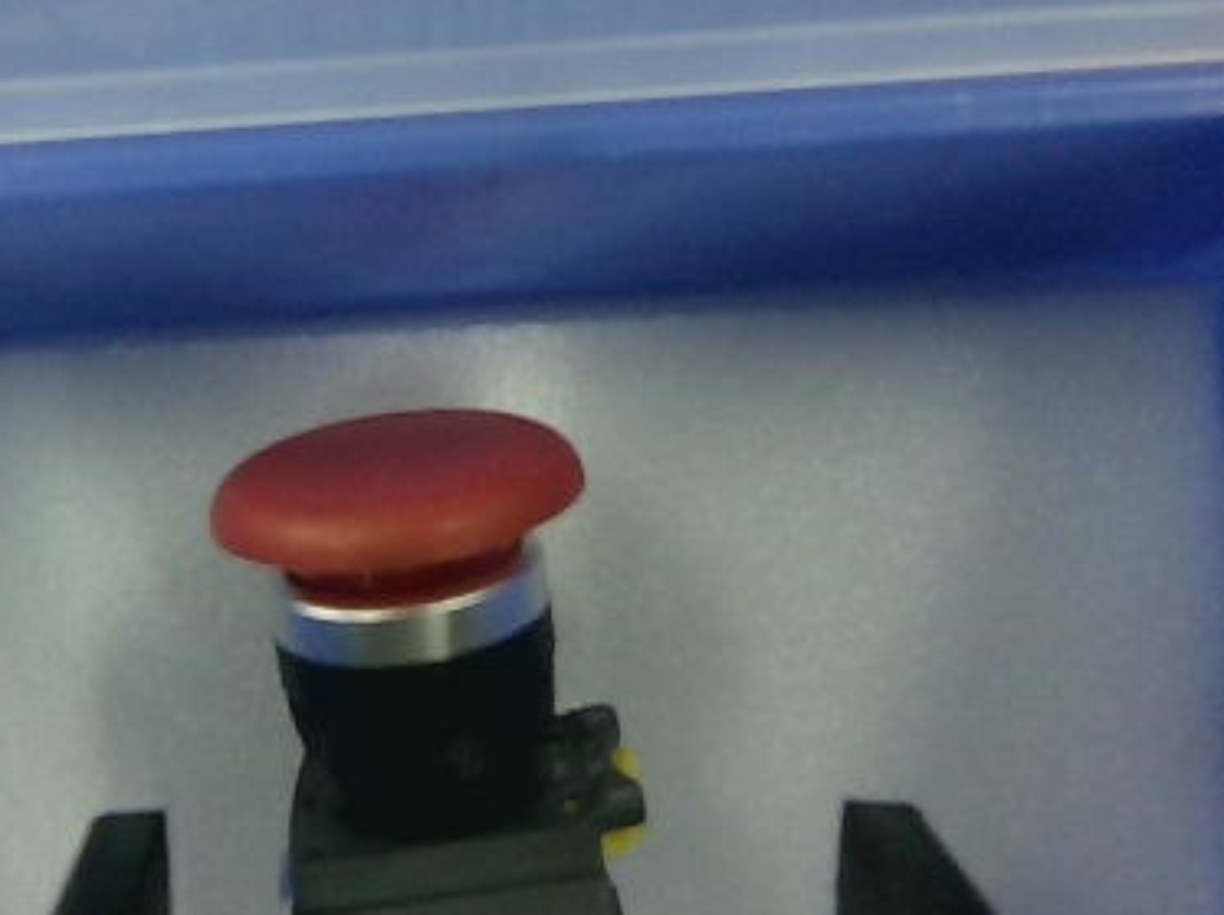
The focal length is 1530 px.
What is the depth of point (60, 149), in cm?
13.9
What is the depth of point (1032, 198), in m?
0.16
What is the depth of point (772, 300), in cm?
17.8
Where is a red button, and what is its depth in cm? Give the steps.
Position in the image: (385, 506)
Opposite edges: (214, 505), (566, 505)
Span in the image = 566 - 214 = 352 px
Actual span ≈ 3.6 cm
Distance from the camera = focal length · actual span / span in the image = 1530 · 3.6 / 352 = 15.6 cm
